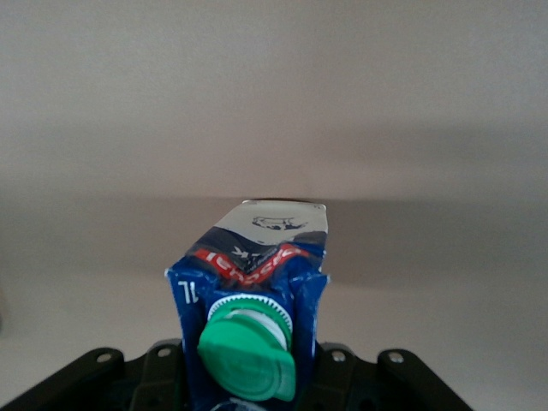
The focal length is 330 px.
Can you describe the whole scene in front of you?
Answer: A carton in blue, white and red, with a green cap, is at the bottom of the view between two black gripper fingers. Behind it is a plain, pale grey-beige surface with soft shadows across it. Nothing else stands out nearby.
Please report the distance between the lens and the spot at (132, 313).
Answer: 0.362 meters
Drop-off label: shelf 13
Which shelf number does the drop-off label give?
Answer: The label gives shelf 13.
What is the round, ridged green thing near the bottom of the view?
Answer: It's the plastic screw cap of a carton.
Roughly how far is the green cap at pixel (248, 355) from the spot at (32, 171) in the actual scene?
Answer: 0.318 meters
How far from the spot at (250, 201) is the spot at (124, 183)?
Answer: 0.121 meters
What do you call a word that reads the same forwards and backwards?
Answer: It's called a palindrome.
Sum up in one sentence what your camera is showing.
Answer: A blue, white and red carton with a green screw cap sits between the black fingers of my gripper, in front of a plain pale background.
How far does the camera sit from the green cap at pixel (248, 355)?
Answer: 0.107 meters
